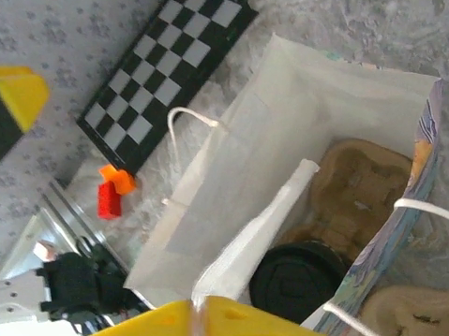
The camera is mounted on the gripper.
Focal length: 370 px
the black lid seen at column 299, row 275 lateral position vs fingertips	3.5 inches right.
fingertip advance needed to reach the black lid seen at column 299, row 275	6.9 inches.
